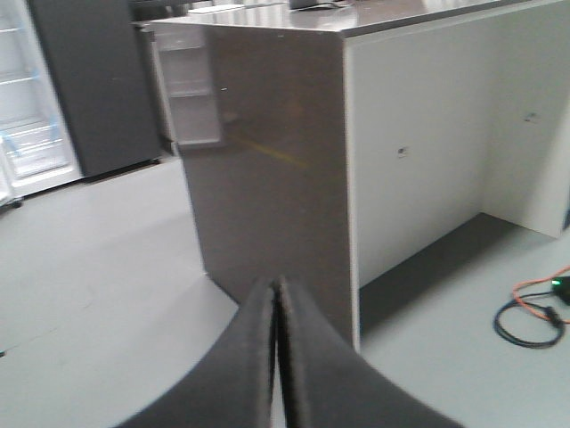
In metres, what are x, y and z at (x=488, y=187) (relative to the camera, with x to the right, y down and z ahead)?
(0.912, -0.032, 1.883)

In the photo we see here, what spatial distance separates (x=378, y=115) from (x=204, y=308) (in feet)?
2.806

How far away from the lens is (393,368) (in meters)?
1.228

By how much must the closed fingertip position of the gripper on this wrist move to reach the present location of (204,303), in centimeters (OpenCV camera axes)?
(-24.0, 34.6, 141.5)

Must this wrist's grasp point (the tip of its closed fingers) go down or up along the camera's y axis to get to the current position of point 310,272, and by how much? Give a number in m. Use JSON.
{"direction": "down", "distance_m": 0.159}

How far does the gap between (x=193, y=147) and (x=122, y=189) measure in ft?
4.100

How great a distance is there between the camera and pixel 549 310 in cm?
136.0

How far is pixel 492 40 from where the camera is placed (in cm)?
156.3

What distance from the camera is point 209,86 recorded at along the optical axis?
114.8 centimetres

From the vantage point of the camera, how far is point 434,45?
136.6 centimetres

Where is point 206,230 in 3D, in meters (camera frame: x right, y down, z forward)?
(-0.234, 0.122, 1.530)

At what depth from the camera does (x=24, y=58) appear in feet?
8.574

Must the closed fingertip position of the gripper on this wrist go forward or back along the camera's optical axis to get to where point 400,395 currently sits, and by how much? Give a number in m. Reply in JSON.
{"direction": "back", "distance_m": 0.056}

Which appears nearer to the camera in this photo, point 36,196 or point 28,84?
point 36,196

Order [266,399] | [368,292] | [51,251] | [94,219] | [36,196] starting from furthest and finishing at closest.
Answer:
[36,196]
[94,219]
[51,251]
[368,292]
[266,399]

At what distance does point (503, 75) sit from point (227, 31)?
3.900ft

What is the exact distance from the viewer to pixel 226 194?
1.299 metres

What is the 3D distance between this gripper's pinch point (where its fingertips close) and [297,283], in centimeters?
1.9

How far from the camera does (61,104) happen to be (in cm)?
240.8

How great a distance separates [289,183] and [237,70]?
0.287 meters

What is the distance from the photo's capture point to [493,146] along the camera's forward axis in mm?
1801

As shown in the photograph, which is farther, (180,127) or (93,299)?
(93,299)

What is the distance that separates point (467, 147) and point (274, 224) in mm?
955

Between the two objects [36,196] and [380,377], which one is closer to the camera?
[380,377]

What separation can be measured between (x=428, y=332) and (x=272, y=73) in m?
0.913

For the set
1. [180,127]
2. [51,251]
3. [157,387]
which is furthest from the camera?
[51,251]

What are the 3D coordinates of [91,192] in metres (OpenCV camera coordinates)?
(-1.012, -0.017, 2.467)
